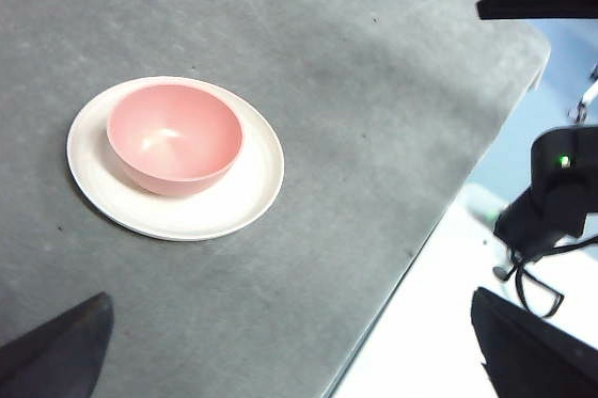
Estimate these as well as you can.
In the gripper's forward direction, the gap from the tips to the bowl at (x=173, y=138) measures 36.9 centimeters.
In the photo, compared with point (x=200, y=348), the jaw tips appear higher.
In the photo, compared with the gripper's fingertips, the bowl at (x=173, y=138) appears higher.
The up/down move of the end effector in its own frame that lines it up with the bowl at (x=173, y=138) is 5.3 centimeters down.
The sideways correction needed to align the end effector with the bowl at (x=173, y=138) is 12.2 centimeters left.
